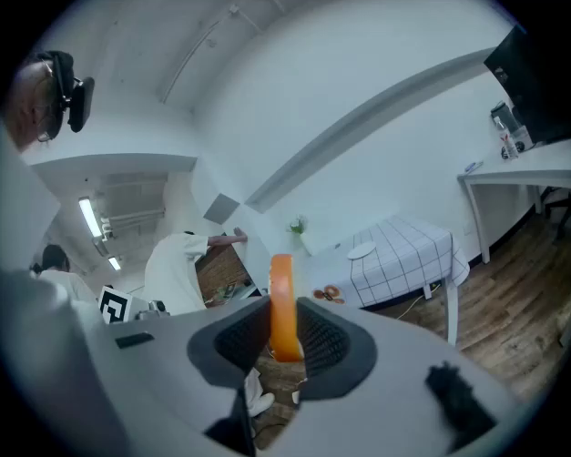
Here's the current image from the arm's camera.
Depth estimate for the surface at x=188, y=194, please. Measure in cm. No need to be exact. About 177 cm
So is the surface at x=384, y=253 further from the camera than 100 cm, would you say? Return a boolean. False
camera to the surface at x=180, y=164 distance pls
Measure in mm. About 1143 mm
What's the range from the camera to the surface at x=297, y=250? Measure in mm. About 1265 mm
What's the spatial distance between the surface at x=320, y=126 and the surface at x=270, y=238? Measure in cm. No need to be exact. About 98 cm
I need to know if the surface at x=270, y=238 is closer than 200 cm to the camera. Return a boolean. True
